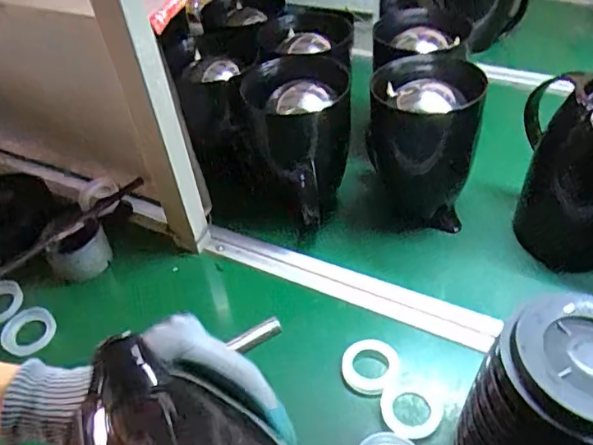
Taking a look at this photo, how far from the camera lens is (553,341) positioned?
39.4cm

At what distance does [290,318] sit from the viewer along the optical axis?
632mm

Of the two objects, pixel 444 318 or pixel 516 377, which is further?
pixel 444 318

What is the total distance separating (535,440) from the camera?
1.499 ft

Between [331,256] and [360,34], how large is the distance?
552mm

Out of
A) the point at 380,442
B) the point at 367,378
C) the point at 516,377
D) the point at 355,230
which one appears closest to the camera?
the point at 516,377

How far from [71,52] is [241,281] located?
342 millimetres

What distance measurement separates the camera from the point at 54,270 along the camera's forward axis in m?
0.683

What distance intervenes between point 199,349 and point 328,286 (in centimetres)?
37.1

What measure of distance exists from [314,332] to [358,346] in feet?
0.186

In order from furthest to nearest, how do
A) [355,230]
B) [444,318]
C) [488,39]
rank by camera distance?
[488,39], [355,230], [444,318]

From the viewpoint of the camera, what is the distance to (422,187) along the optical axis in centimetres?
67.7

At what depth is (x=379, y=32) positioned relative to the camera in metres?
0.770

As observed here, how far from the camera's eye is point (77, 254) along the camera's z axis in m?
0.667

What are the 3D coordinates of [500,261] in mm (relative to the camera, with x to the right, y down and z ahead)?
(259, 50, 690)

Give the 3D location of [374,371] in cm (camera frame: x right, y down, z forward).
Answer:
(8.0, 15.4, 56.0)

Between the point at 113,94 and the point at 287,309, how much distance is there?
33.9cm

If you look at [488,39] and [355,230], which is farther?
[488,39]

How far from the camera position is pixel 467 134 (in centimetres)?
61.9

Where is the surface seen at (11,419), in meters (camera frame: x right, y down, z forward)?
(-0.160, 0.110, 0.305)

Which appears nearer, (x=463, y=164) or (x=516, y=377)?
(x=516, y=377)

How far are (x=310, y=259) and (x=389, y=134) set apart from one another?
0.181 m

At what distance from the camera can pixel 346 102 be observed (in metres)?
0.633
